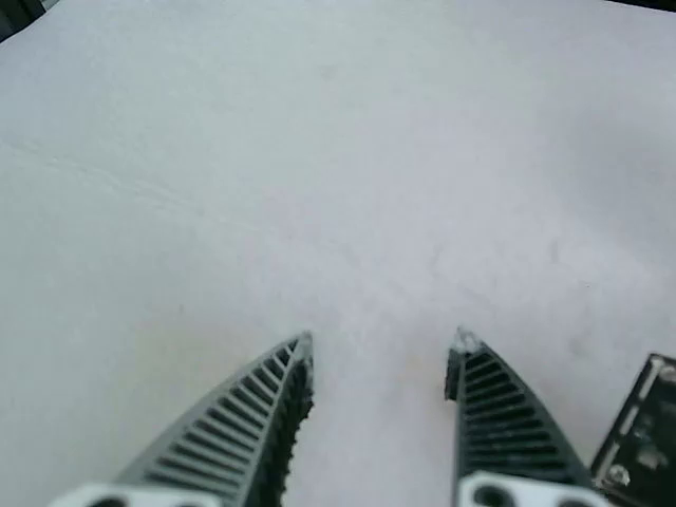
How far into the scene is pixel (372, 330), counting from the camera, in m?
About 0.217 meters.
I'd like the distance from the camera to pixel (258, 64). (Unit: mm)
Roughly 317 millimeters.
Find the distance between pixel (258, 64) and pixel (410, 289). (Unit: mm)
~187 millimeters
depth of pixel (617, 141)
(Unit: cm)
The camera is 26.6 centimeters from pixel (617, 141).
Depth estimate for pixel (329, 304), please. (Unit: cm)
Around 22.4 centimeters.
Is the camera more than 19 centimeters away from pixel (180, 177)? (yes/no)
yes
